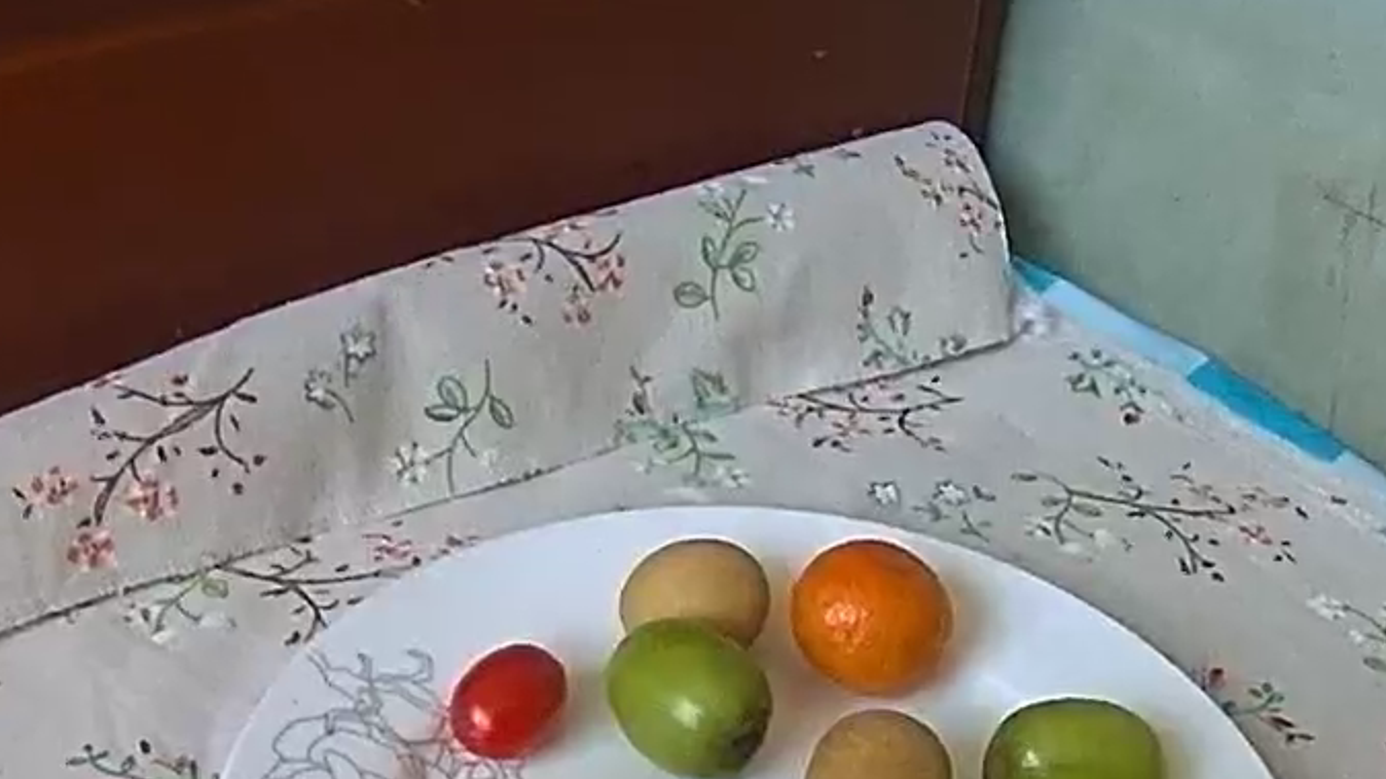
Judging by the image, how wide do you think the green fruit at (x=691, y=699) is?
Approx. 3 centimetres
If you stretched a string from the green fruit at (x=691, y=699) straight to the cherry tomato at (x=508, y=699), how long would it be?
Approx. 3 centimetres
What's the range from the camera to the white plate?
Approx. 28 centimetres
